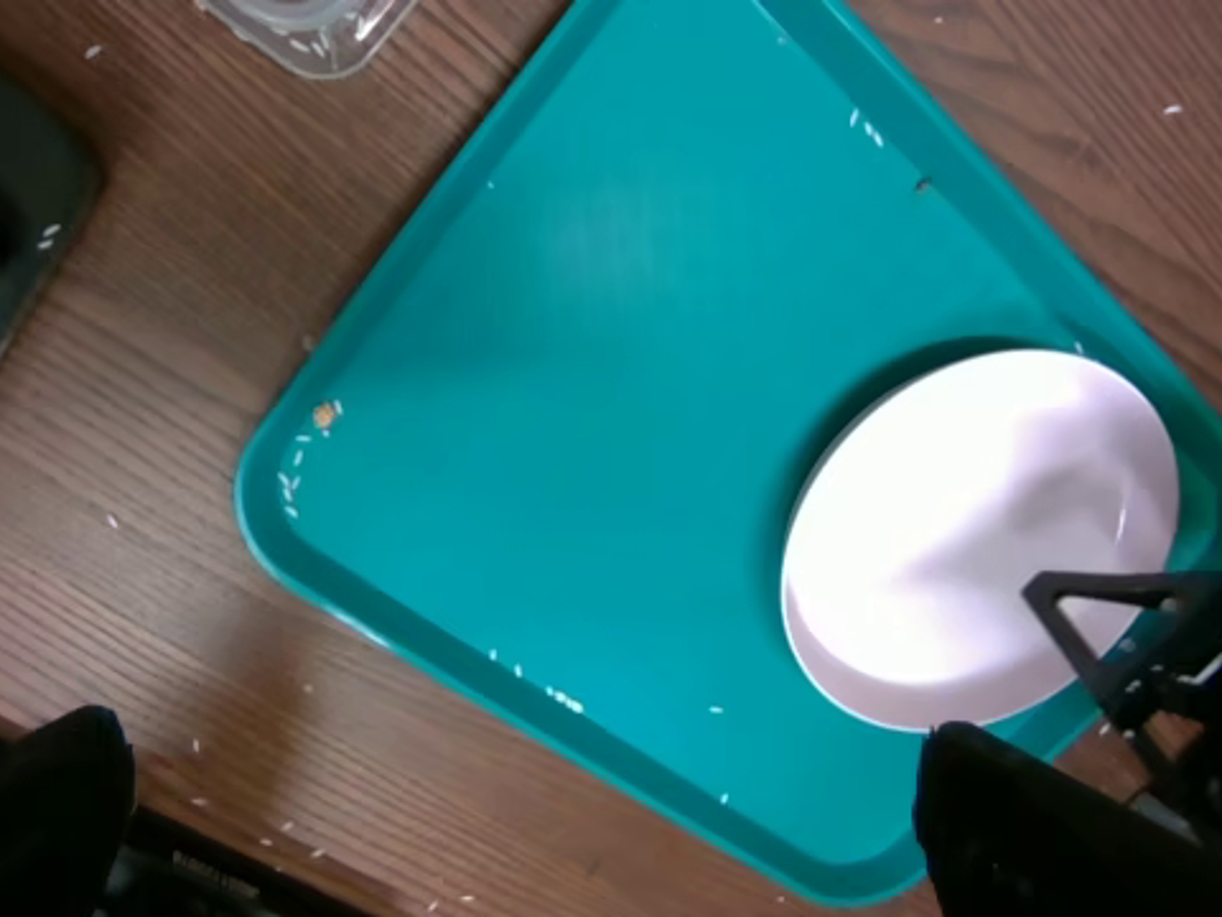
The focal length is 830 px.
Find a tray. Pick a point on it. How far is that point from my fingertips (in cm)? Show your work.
Where the fingertips would meet: at (520, 754), depth: about 9.5 cm
Tray: at (719, 240), depth: about 32.5 cm
Forward = object depth - fingertip depth = 32.5 - 9.5 = 23.0 cm
Right of the fingertips: about 7.6 cm
Down from the fingertips: about -12.1 cm
Straight-line distance = sqrt(forward^2 + right^2 + down^2) = sqrt(23.0^2 + 7.6^2 + (-12.1)^2) = 27.1 cm
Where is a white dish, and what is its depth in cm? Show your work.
Position in the image: (996, 480)
Edge pixels: (840, 703), (1107, 369)
Apparent span = sqrt((1107 - 840)^2 + (703 - 369)^2) = 428 px
True span: about 19.0 cm
Depth = focal length * true span / apparent span = 830 * 19.0 / 428 = 36.8 cm
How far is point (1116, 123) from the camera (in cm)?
33.0
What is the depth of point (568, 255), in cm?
32.0
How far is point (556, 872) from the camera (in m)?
0.43
